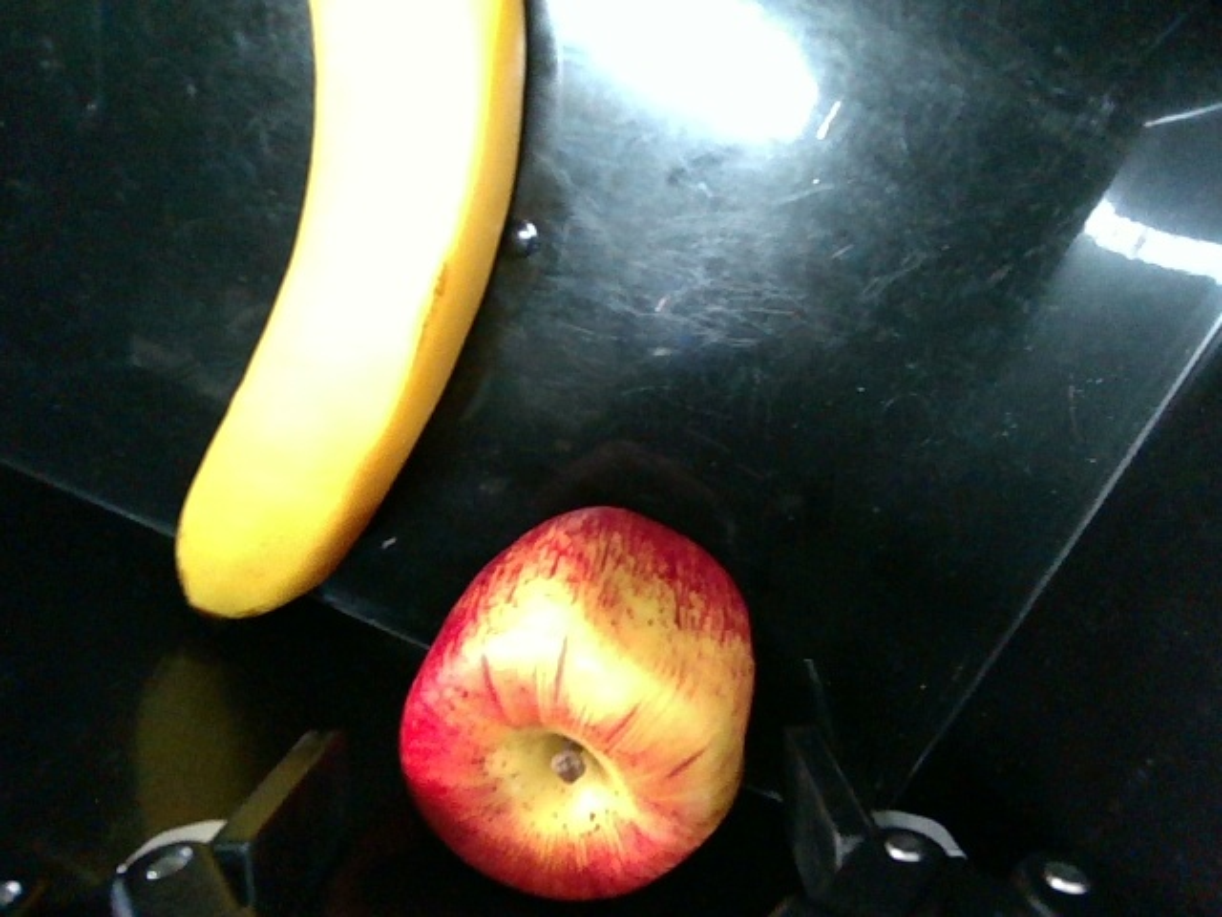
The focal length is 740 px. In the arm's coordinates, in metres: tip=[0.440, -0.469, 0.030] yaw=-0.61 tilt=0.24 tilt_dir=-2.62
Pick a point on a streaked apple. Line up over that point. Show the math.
Streaked apple: pixel (573, 736)
Where the gripper would land: (570, 746)
Error right in the image ≈ 0.006 m
Error up in the image ≈ 0.023 m
Image right, in the arm's axes = (cos(yaw), sin(yaw)) = (cos(-0.61), sin(-0.61)) = (0.820, -0.573)
Image up, in the arm's axes = (-sin(yaw), cos(yaw)) = (0.573, 0.820)
Move = error right × image right + error up × image up = 0.006 × (0.820, -0.573) + 0.023 × (0.573, 0.820) = (0.018, 0.015) m
Target = tip + move = (0.440, -0.469) + (0.018, 0.015) = (0.458, -0.454) m
Length of the move = √(0.018² + 0.015²) = 0.023 m
Lined up before the move (within 0.02 m)? 0.023 ≥ 0.02, so no
